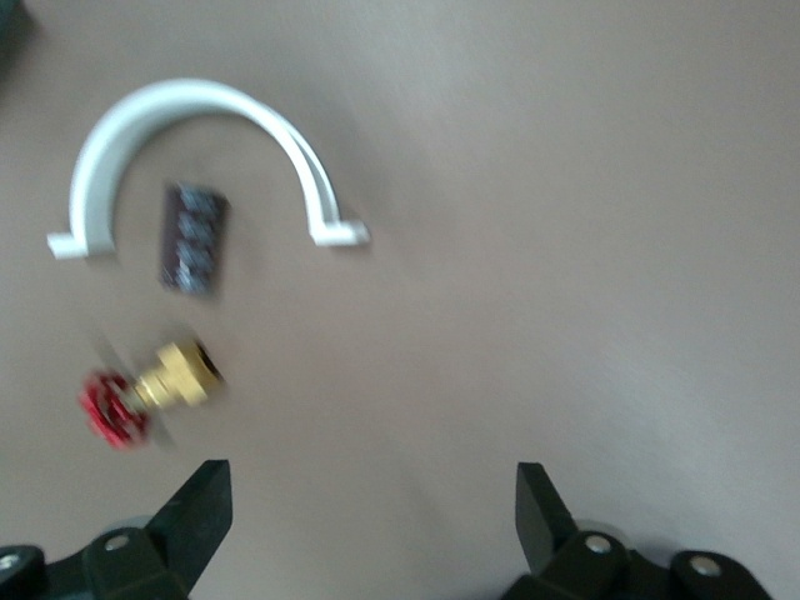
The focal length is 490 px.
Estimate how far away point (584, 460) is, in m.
0.298
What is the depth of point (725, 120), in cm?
25.3
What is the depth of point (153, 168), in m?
0.305
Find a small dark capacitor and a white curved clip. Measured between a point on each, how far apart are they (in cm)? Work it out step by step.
Small dark capacitor: at (194, 236), depth ~ 28.4 cm
White curved clip: at (199, 105), depth ~ 28.5 cm
Offset across the image ~ 7.8 cm
Depth offset = 28.5 - 28.4 = 0.1 cm
Straight-line distance = sqrt(offset across the image**2 + depth offset**2) = sqrt(7.8**2 + 0.1**2) = 7.8 cm
